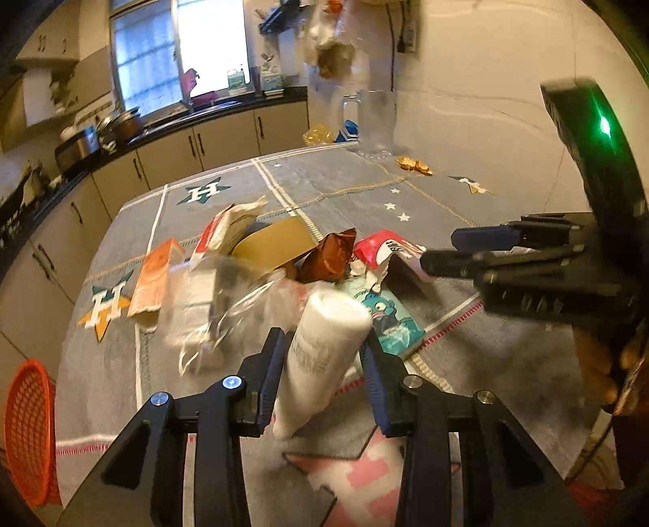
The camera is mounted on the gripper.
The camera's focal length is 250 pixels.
the spot at pixel (311, 183) z distance from camera: 39cm.
nearer item, the spot at pixel (408, 136) vs the spot at pixel (225, 268): The spot at pixel (225, 268).
farther object (the spot at pixel (280, 90) | the spot at pixel (415, 258)): The spot at pixel (280, 90).
